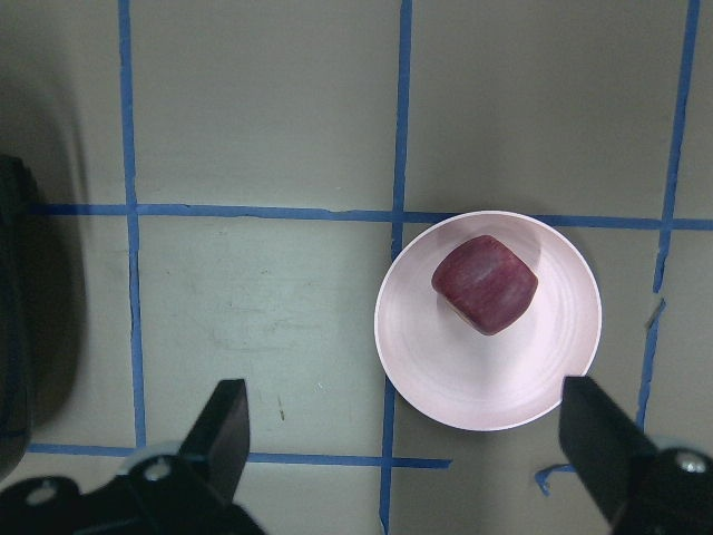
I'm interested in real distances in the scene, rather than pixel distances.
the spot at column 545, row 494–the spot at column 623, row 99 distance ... 37.7 cm
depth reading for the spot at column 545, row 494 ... 51.2 cm
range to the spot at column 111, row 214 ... 47.3 cm
